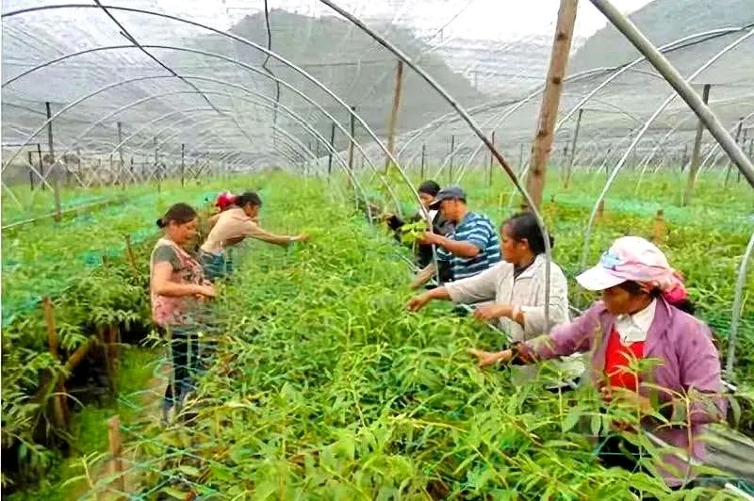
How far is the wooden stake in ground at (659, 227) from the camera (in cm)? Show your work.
Opposite edges: (661, 209), (657, 242)
True size: about 27.8 cm
Size in the image = sqrt((661 - 657)^2 + (242 - 209)^2) = 33 px
Focal length: about 670 px
Distance = focal length * true size / size in the image = 670 * 27.8 / 33 = 564.4 cm
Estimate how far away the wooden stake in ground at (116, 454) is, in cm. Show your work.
Opposite edges: (113, 416), (117, 490)
True size: about 21.9 cm
Size in the image = sqrt((117 - 113)^2 + (490 - 416)^2) = 74 px
Distance = focal length * true size / size in the image = 670 * 21.9 / 74 = 198.3 cm
